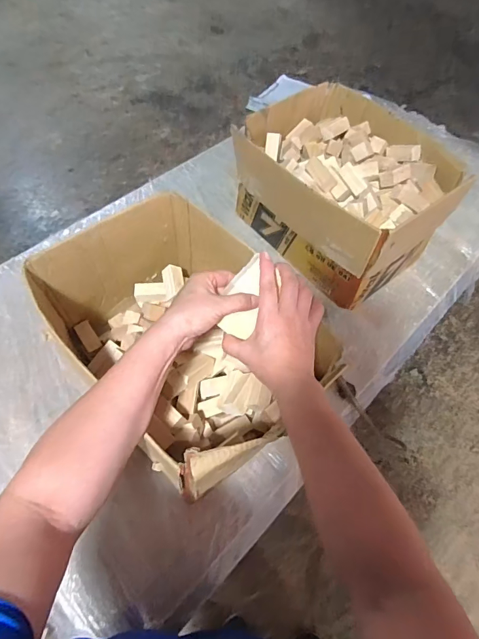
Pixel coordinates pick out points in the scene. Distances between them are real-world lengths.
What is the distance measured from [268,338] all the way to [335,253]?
32.4 cm

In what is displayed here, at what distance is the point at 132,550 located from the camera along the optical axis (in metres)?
0.562

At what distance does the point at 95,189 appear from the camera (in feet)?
7.168

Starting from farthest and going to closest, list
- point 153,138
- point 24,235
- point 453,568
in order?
point 153,138
point 24,235
point 453,568

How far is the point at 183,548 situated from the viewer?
0.573 m

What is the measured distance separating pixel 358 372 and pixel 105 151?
6.839ft

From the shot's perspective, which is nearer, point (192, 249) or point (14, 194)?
point (192, 249)

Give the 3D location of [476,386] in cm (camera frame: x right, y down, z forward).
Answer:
(93.8, 26.5, 162.9)

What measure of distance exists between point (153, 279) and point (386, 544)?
57.7 cm

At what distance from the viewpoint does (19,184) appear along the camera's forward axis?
6.989ft

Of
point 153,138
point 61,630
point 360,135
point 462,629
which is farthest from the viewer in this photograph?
point 153,138

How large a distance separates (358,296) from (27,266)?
553 mm

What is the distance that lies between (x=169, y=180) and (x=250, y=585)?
1.134m

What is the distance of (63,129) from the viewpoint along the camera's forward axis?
2359mm

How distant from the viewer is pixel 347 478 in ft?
1.172

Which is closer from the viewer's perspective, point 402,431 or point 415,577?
point 415,577

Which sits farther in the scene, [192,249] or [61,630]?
[192,249]

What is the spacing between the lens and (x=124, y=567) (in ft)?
1.810

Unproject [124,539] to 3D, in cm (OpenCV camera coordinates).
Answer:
(-15.8, 30.3, 56.7)

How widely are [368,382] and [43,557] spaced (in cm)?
57.8

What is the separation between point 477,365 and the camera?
1.685 meters

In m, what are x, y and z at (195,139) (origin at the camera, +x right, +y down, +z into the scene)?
(-0.267, -1.090, 2.491)

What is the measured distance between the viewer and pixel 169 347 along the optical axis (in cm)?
44.1
